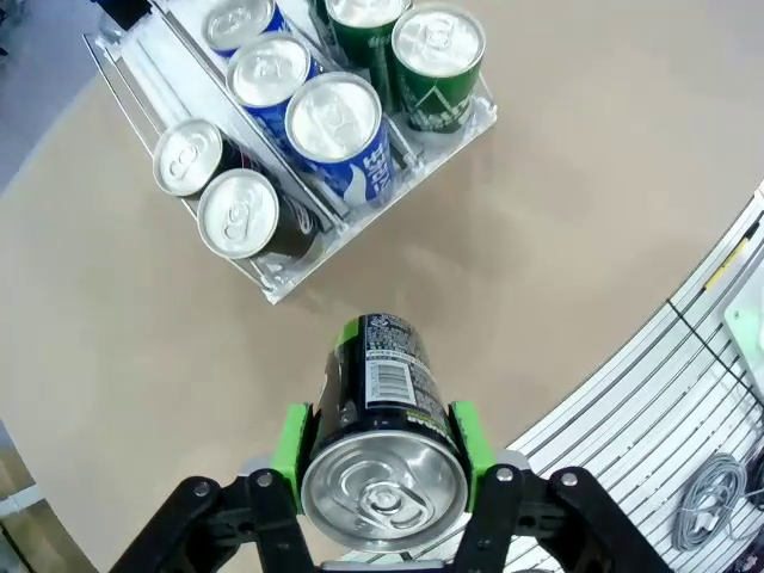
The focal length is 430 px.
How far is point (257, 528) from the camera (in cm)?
8.5
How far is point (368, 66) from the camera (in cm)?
26.0
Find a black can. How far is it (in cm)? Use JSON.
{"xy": [383, 418], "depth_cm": 11.6}
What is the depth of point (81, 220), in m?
0.386
